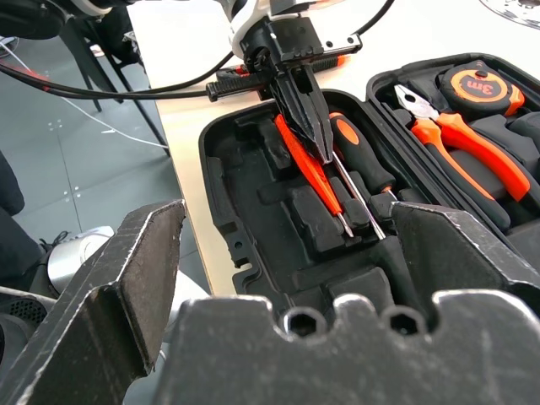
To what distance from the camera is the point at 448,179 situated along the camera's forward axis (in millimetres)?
224

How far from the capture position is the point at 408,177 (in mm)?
234

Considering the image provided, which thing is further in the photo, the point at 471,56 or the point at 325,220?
the point at 471,56

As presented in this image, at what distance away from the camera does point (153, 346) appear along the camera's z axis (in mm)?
70

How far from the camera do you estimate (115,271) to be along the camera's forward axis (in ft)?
0.200

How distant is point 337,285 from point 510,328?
15.1cm

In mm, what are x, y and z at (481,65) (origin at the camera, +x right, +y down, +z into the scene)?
(190, -119, 298)

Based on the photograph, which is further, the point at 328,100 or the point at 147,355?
the point at 328,100

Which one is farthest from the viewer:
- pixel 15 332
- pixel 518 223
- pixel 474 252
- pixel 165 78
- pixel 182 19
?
pixel 182 19

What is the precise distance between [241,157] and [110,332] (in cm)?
22.2

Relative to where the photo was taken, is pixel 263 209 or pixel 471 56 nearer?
pixel 263 209

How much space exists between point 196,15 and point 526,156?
1.367 feet

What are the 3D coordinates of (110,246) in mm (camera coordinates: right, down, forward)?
(-32, 10, 67)

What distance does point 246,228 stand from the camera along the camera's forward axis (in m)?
0.216

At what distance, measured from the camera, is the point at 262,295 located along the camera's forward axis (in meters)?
0.188

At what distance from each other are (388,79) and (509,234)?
165 mm

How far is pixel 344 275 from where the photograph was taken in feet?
0.668

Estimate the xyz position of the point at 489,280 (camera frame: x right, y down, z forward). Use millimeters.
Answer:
(41, 15, 62)

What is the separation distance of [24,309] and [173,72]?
0.272m

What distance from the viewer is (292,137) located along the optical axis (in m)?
0.255

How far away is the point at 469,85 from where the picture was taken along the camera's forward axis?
0.929 ft

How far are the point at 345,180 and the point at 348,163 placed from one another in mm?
18

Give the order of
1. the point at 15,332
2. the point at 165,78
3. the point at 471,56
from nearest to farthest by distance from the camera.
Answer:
the point at 15,332 < the point at 471,56 < the point at 165,78
